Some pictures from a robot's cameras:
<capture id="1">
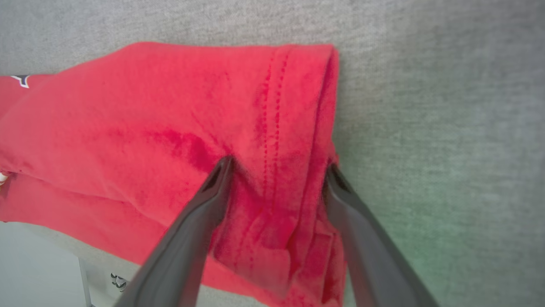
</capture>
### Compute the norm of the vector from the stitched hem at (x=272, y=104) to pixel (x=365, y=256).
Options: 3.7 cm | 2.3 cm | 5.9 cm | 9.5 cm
5.9 cm

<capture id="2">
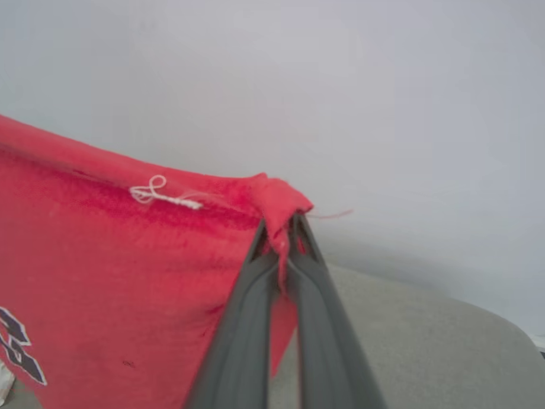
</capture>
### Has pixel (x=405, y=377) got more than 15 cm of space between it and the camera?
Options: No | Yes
Yes

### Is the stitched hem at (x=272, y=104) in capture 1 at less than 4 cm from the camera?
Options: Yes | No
No

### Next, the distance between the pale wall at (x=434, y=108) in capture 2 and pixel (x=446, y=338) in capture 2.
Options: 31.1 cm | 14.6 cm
31.1 cm

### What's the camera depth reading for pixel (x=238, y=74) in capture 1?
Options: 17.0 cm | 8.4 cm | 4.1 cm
8.4 cm

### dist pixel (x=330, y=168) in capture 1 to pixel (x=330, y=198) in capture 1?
1.3 cm

